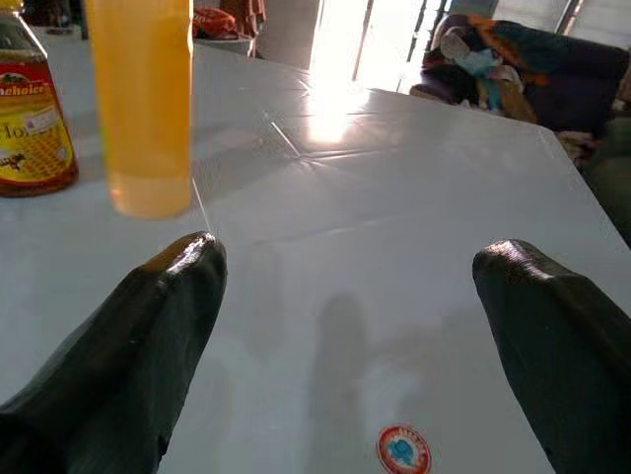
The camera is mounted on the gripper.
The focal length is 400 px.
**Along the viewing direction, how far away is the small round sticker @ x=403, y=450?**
about 15.9 cm

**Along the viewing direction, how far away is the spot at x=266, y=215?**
about 28.7 cm

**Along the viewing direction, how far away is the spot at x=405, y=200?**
about 34.8 cm

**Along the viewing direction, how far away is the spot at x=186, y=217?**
about 26.7 cm

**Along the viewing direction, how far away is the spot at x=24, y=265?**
about 20.6 cm

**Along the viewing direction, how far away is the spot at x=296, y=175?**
about 35.6 cm

